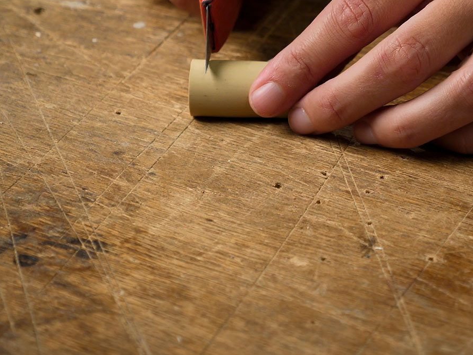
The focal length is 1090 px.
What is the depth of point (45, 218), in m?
0.367
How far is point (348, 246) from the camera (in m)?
0.356
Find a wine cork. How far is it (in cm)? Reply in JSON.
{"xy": [221, 87], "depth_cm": 39.4}
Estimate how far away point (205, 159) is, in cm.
38.6
